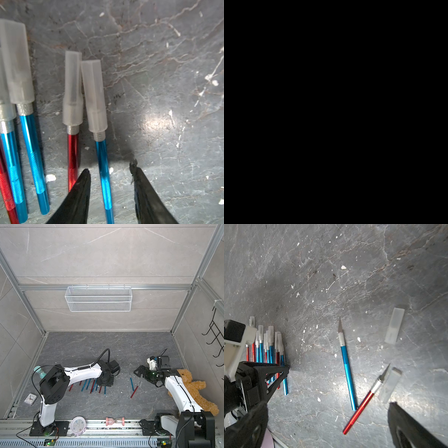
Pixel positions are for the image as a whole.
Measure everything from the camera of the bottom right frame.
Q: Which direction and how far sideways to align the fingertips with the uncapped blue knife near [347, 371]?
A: Roughly 3 centimeters right.
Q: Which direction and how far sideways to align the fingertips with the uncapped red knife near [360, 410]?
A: Roughly 5 centimeters right.
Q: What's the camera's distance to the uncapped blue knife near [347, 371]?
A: I'd say 20 centimeters.
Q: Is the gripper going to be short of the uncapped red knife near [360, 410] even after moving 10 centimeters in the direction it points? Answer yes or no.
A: no
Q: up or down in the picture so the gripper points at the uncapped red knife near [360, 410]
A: Move the hand down.
